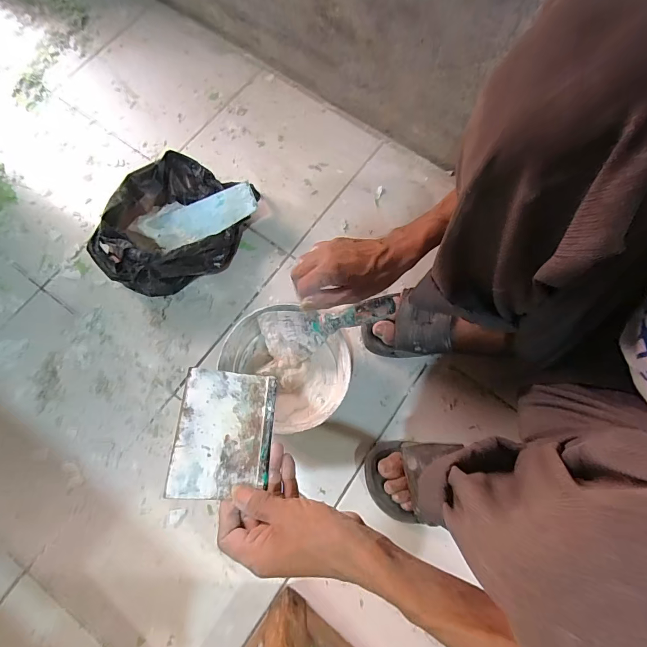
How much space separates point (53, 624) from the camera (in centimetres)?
48.5

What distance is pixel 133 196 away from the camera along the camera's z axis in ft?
1.82

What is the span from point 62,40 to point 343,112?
63.9 centimetres

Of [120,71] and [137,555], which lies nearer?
[137,555]

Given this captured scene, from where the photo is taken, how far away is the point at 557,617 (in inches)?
5.13

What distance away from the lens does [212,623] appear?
48.0 cm

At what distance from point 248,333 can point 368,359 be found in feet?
0.64

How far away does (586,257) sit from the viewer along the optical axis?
0.19 meters

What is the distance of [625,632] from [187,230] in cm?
64.7

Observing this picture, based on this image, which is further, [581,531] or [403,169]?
[403,169]

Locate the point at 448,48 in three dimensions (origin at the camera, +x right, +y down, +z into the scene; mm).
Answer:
(174, -385, 499)

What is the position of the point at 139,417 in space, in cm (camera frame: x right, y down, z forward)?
(-28.7, 14.7, 55.5)

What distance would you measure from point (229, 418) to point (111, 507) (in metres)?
0.33

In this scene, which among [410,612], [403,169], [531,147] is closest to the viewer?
[531,147]

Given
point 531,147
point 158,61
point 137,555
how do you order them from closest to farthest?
point 531,147 → point 137,555 → point 158,61

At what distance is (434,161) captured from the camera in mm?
676

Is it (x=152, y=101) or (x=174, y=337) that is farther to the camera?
(x=152, y=101)

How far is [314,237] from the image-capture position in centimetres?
65.2

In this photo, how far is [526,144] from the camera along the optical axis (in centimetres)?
18.5

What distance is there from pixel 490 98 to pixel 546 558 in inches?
8.84

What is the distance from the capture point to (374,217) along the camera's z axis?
2.138 feet

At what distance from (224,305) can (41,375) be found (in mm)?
306

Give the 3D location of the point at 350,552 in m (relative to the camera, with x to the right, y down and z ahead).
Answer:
(0.021, 0.176, 0.273)
